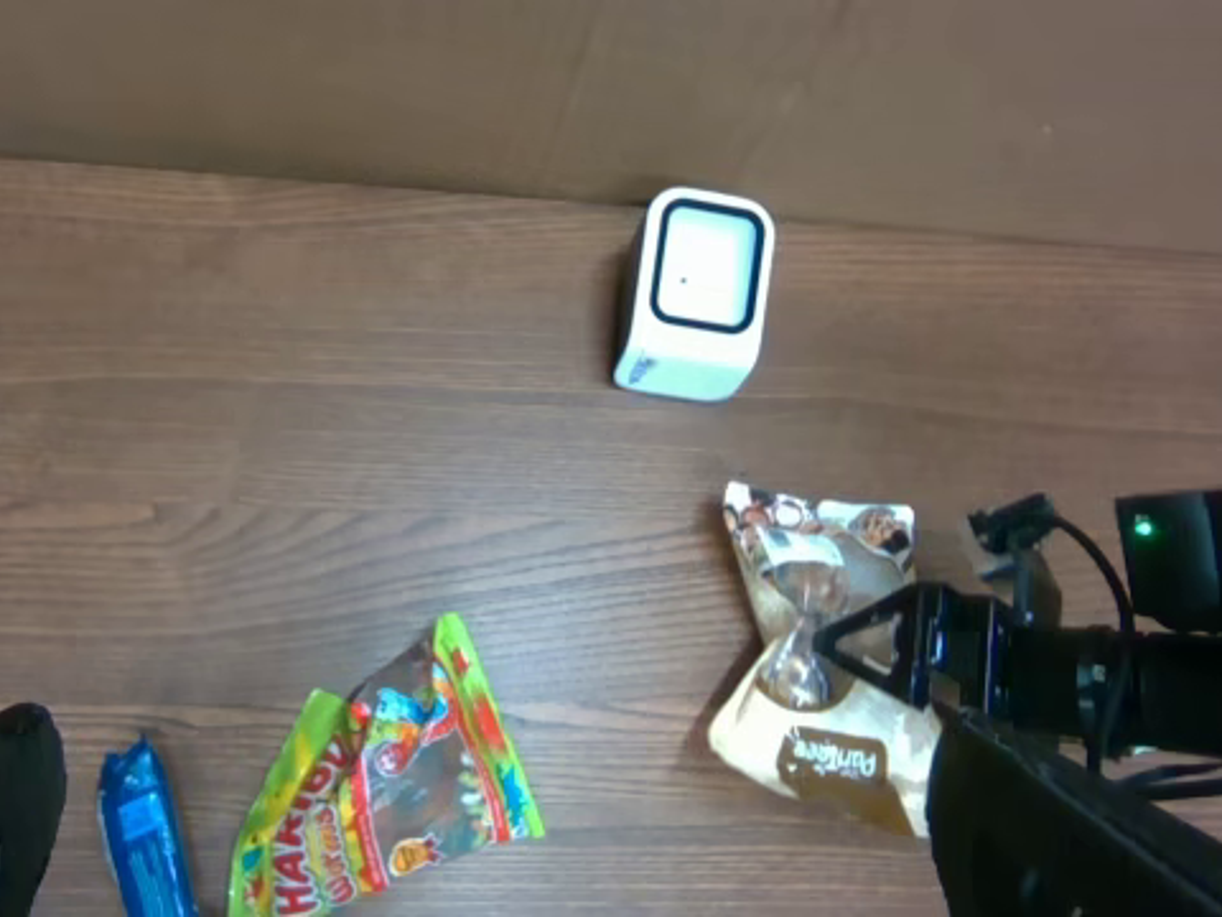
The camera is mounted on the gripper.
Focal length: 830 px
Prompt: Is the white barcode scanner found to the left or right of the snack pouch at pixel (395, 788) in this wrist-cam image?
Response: right

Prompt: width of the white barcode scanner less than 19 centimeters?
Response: yes

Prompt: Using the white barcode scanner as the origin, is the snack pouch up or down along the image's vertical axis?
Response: down

